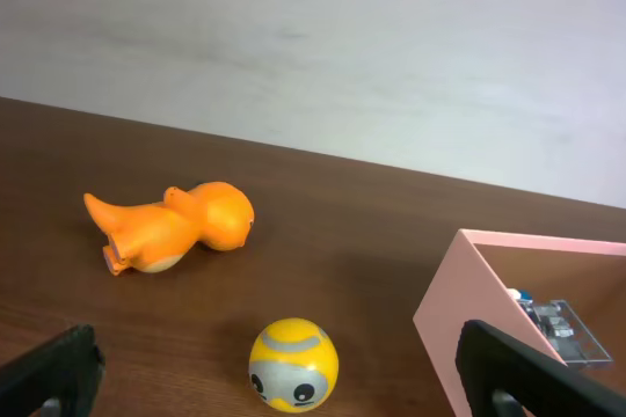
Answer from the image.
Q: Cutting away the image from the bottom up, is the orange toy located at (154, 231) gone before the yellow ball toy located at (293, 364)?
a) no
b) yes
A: a
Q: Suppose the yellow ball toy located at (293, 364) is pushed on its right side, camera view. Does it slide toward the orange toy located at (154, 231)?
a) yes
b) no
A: a
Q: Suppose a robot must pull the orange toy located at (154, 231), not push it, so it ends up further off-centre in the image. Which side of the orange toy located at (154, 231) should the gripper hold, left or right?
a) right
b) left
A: b
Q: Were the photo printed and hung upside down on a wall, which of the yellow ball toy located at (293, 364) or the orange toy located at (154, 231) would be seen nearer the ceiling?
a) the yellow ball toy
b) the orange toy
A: a
